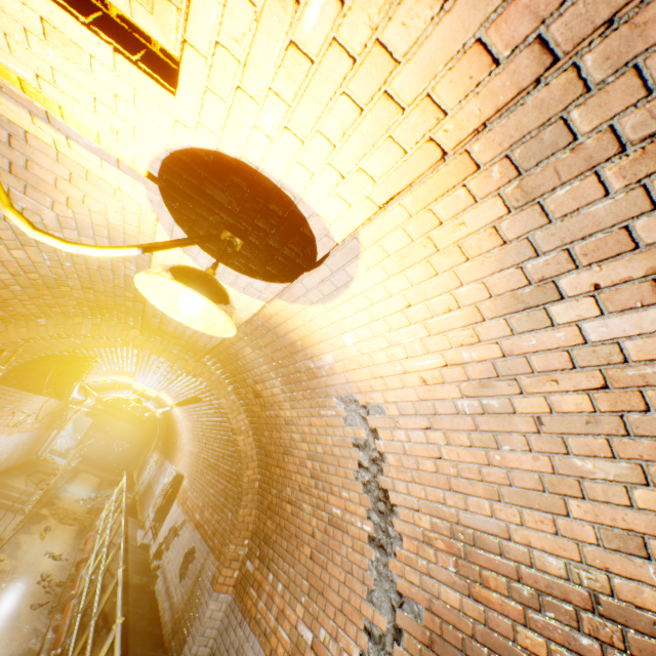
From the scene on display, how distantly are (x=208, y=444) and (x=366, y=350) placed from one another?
23.0 ft

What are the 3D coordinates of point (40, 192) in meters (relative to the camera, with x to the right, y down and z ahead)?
(-1.76, -0.83, 2.01)

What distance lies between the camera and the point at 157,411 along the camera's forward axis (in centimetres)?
1152

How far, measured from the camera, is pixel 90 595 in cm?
465

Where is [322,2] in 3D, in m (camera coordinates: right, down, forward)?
(-0.01, -0.79, 0.80)

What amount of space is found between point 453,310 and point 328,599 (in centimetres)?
283

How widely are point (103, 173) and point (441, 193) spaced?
65.9 inches

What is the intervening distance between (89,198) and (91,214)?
0.48ft

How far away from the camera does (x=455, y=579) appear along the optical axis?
1.91m

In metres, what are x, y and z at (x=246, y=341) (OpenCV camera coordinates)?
(-0.84, 0.14, 3.38)

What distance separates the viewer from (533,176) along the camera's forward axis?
3.37 feet

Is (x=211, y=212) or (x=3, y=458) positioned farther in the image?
(x=3, y=458)

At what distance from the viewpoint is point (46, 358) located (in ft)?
19.3

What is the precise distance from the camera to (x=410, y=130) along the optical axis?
38.7 inches

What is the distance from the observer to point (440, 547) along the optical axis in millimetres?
2023

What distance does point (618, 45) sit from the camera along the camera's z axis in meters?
0.76

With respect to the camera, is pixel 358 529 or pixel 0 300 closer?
pixel 358 529

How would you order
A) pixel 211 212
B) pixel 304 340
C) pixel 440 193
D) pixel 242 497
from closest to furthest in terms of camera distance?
pixel 440 193, pixel 211 212, pixel 304 340, pixel 242 497

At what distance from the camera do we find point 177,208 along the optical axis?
172cm

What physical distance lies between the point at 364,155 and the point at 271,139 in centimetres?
35

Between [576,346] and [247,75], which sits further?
[576,346]

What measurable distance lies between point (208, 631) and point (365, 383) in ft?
13.8

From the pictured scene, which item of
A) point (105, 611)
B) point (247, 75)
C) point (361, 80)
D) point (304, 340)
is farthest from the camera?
point (105, 611)
